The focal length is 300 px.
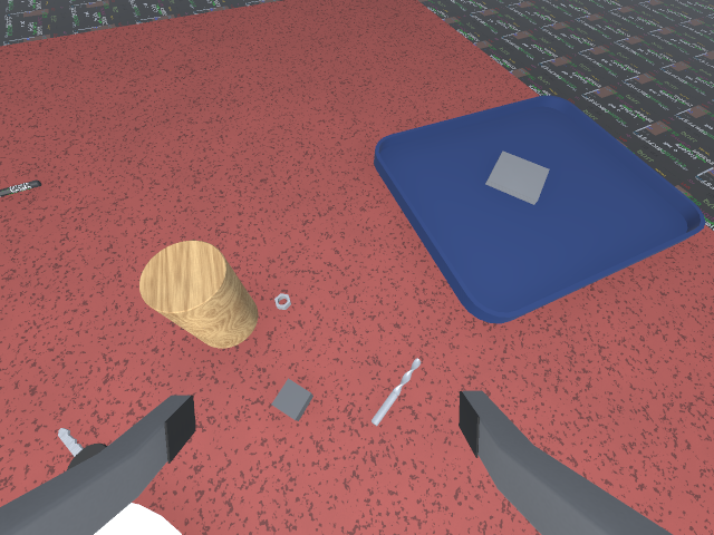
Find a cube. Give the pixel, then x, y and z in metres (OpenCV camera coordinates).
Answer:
[292,400], at (-0.047, 0.098, 0.221)

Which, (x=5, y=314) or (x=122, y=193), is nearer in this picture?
(x=5, y=314)

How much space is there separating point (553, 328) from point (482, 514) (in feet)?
0.543

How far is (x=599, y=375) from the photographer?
0.261 metres

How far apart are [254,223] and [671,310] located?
16.80 inches

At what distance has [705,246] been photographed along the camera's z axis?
333 mm

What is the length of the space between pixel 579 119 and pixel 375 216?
1.108 ft

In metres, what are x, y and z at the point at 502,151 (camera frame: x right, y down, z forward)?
(0.190, -0.152, 0.391)

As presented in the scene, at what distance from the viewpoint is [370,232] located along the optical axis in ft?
1.061

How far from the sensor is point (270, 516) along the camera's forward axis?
20.5cm

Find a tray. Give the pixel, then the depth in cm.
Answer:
[517,235], 32.6 cm

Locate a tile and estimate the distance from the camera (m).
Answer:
[518,177], 0.359 m

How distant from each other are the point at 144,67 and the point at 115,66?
42mm

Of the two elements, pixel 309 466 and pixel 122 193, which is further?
pixel 122 193

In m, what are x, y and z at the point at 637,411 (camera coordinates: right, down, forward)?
(0.231, 0.119, 0.247)

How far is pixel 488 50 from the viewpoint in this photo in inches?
77.91

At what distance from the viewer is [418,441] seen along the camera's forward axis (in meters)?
0.230

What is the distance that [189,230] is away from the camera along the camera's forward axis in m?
0.315

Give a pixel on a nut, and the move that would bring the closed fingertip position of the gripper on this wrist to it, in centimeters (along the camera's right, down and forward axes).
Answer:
(280,298), offset (-6.0, -2.4, 16.9)

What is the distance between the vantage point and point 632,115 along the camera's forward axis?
5.573 ft

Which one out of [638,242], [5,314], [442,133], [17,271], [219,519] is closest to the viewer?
[219,519]

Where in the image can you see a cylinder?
(200, 293)
